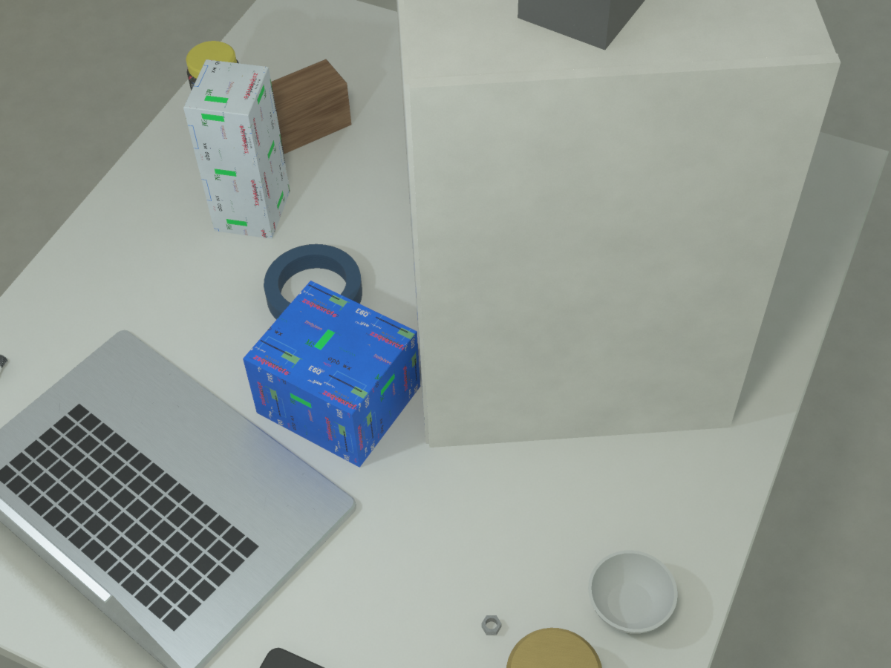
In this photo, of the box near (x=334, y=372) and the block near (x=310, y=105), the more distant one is the block.
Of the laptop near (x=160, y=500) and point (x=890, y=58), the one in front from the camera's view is the laptop near (x=160, y=500).
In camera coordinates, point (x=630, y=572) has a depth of 116cm.
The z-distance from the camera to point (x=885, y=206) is 257cm.
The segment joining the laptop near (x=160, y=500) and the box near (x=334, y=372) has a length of 21cm.
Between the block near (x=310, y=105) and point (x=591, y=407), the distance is 53cm.
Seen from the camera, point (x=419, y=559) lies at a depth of 119cm.
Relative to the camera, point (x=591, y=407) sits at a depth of 122cm.
